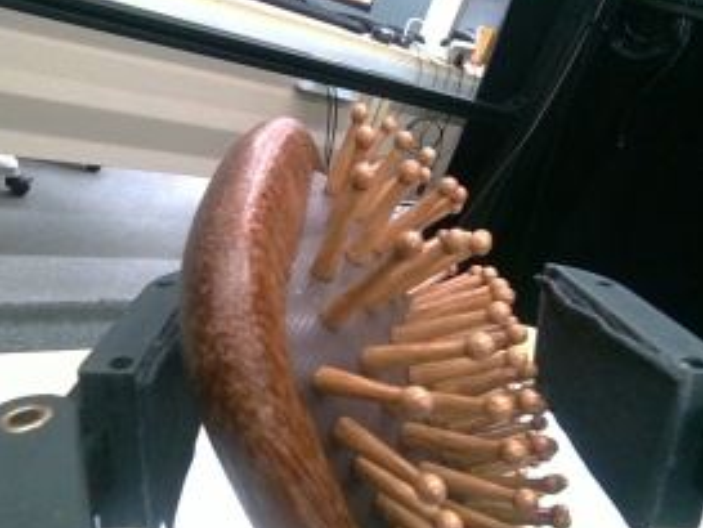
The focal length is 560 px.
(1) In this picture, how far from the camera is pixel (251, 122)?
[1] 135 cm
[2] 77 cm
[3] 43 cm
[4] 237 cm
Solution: 1
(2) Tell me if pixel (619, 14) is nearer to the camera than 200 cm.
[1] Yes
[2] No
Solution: 1
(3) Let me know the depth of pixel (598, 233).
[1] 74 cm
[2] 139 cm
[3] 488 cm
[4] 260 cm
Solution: 2
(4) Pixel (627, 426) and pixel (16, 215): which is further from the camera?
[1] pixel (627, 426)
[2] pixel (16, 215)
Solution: 2
